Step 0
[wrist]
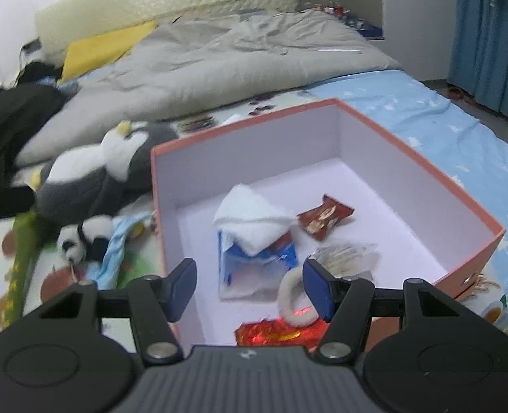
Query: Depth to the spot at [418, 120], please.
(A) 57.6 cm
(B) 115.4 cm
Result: A
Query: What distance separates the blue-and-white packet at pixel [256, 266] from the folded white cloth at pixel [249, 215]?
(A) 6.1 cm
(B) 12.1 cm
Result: A
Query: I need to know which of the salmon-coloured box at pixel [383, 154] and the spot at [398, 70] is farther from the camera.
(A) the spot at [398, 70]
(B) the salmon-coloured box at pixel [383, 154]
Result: A
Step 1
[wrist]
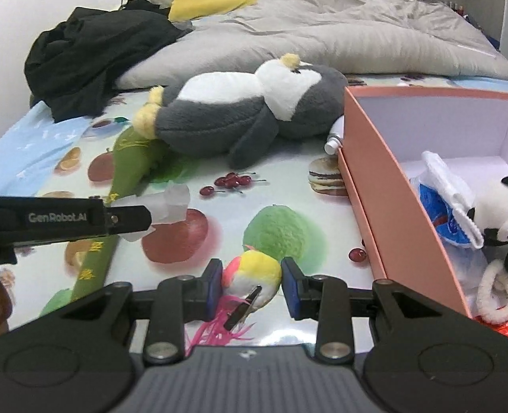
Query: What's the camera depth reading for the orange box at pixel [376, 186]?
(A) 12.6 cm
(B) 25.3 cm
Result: B
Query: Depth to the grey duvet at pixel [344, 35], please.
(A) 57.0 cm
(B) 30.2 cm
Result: A
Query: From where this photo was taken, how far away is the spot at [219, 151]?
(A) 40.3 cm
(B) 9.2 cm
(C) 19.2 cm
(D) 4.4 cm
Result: A
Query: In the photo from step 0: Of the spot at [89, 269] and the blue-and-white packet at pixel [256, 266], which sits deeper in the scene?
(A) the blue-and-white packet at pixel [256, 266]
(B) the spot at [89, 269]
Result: B
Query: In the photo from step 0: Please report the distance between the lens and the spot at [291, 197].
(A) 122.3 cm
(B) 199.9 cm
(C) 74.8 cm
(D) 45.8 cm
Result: D
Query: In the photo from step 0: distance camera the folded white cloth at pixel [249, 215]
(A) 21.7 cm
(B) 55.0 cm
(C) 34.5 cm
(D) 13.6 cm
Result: C
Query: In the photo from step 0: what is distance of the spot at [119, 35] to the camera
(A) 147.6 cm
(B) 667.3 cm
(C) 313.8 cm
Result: A
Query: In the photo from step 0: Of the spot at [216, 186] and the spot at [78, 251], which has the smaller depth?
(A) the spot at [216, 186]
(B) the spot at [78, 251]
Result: B
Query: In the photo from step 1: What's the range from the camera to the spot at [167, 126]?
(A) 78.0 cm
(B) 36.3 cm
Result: B
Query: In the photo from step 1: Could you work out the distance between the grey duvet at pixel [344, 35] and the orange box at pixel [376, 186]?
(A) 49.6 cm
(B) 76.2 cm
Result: A
